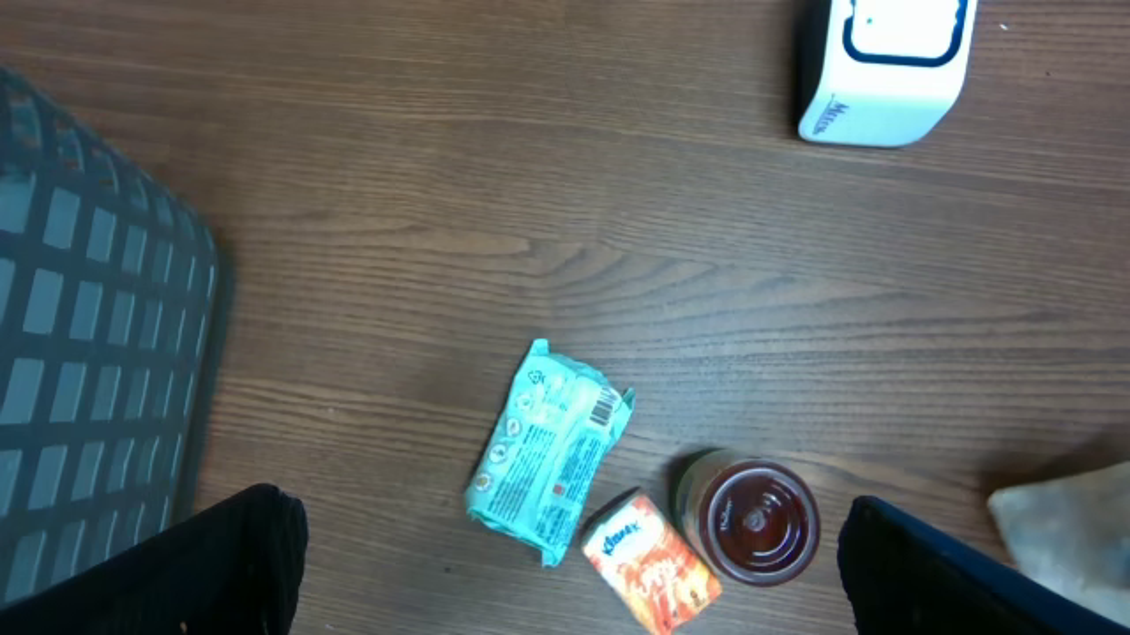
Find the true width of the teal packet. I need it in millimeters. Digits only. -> 69
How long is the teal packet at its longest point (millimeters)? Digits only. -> 114
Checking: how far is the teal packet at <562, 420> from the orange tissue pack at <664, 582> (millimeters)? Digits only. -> 115
